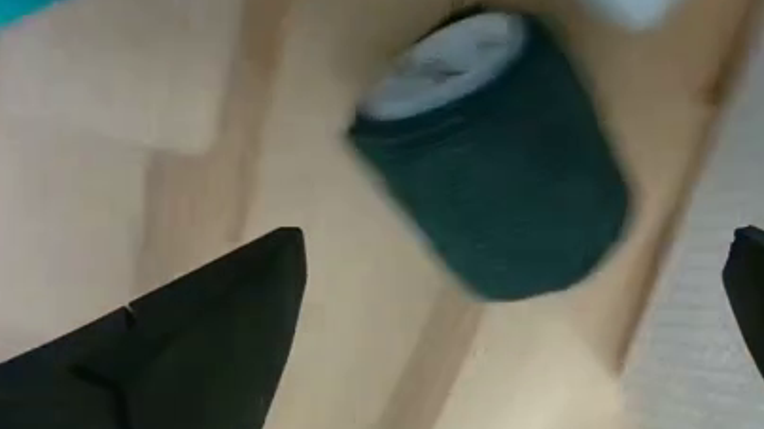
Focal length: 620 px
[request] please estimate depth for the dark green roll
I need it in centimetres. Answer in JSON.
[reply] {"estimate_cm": 12.2}
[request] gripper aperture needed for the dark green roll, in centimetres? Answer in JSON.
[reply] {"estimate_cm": 6.3}
